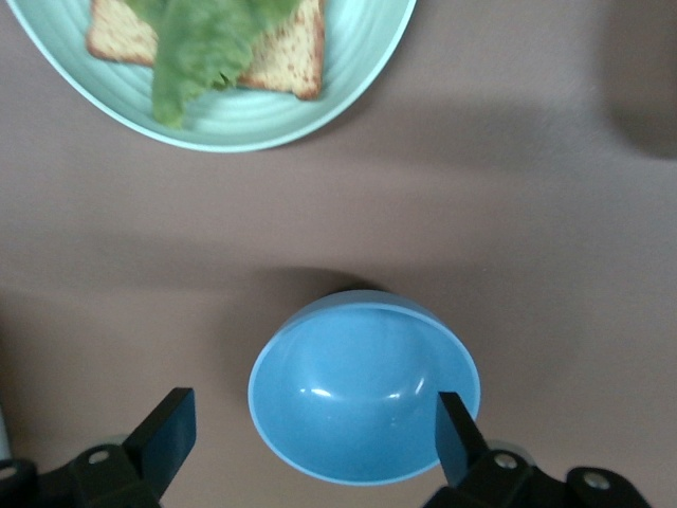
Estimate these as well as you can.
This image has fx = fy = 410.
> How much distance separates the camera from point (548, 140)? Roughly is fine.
Around 9 inches.
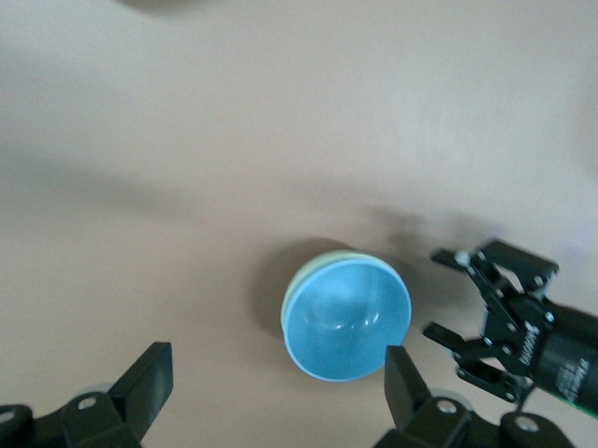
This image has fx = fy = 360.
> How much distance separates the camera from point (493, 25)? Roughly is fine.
Around 14 inches.
